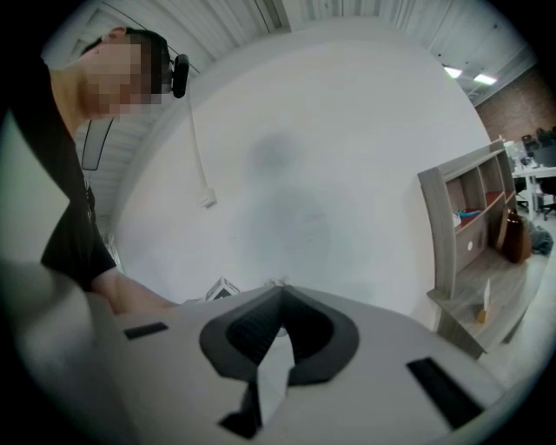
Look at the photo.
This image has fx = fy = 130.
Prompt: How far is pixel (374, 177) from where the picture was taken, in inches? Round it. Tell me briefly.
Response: Looks like 19 inches.

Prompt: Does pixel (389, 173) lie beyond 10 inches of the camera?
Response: Yes

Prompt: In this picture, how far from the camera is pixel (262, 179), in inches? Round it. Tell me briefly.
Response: 24 inches from the camera.

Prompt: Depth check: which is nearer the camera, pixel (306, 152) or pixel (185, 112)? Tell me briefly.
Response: Pixel (306, 152) is nearer the lens.

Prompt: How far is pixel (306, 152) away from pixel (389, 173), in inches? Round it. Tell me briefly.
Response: They're about 15 inches apart.

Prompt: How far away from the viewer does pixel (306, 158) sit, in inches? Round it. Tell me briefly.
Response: Roughly 22 inches from the viewpoint.

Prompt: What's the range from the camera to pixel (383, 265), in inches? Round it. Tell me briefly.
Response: About 19 inches.

